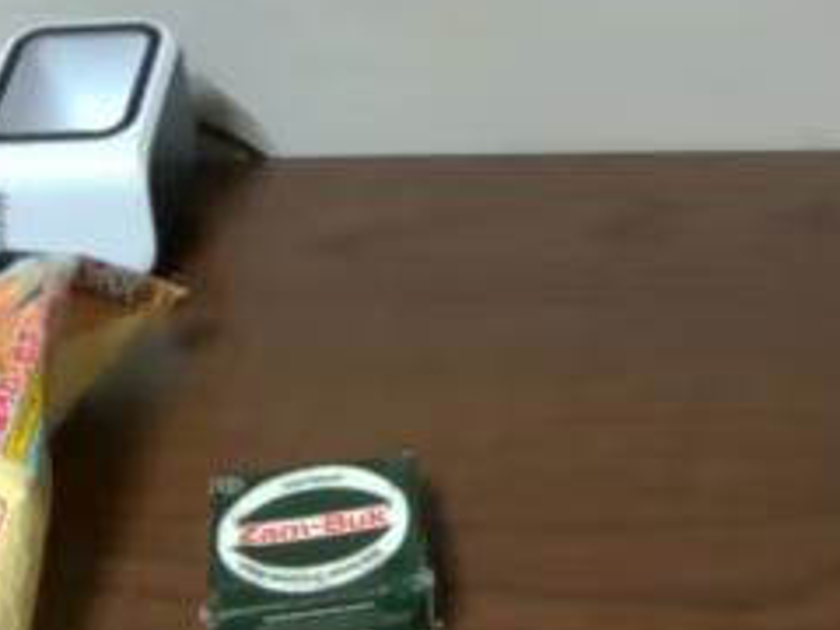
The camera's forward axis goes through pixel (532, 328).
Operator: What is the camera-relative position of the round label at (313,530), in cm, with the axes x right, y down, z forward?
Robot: [-6.3, 5.8, 32.6]
